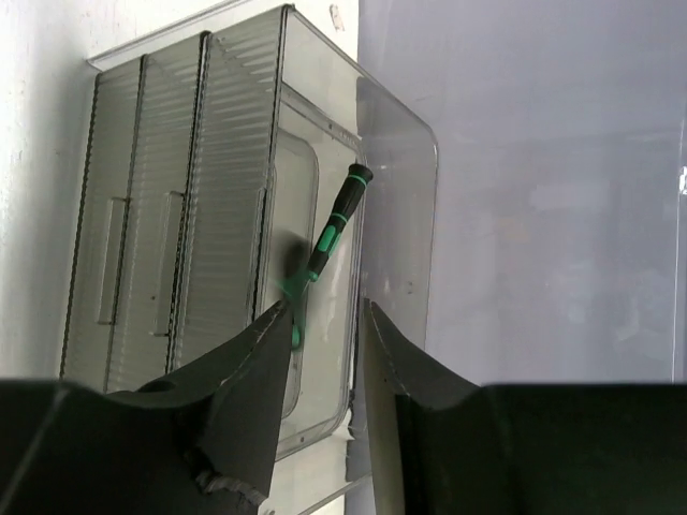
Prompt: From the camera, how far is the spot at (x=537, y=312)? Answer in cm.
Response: 43.6 centimetres.

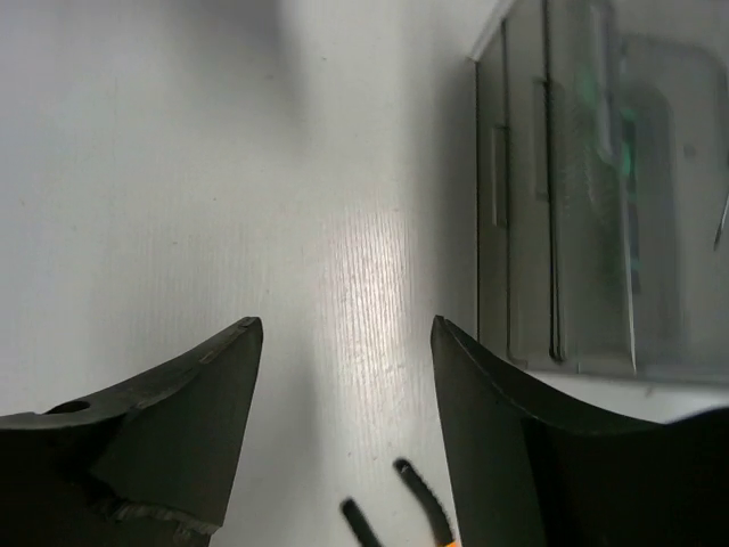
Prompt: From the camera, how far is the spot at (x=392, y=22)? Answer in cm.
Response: 35.5 centimetres.

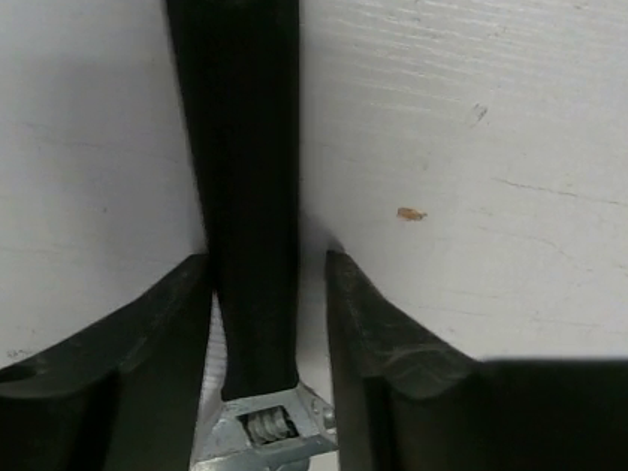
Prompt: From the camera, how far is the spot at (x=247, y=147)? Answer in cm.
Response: 11.8 centimetres.

